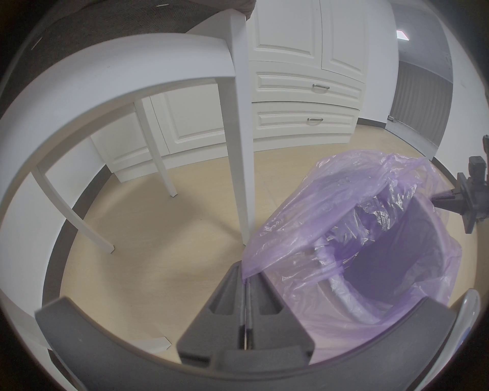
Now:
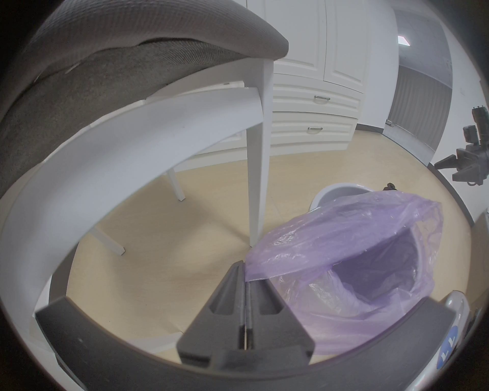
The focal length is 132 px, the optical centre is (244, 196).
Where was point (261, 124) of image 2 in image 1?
[233, 78]
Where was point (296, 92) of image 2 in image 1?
[292, 81]
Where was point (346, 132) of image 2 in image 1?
[348, 123]
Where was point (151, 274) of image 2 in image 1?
[138, 273]
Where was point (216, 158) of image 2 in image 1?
[212, 153]
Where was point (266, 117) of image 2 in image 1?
[238, 72]
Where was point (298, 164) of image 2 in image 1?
[298, 157]
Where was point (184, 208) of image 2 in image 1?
[176, 204]
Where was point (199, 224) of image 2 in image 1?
[189, 219]
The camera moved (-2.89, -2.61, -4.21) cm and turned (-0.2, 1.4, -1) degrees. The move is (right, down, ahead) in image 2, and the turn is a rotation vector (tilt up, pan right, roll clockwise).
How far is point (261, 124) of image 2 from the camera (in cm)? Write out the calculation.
In image 1: (233, 78)
Lens distortion: too large to triangulate
Depth by eye ≈ 13.8 cm
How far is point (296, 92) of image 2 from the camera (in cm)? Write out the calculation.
In image 1: (292, 81)
Lens distortion: too large to triangulate
Depth by eye ≈ 51.0 cm
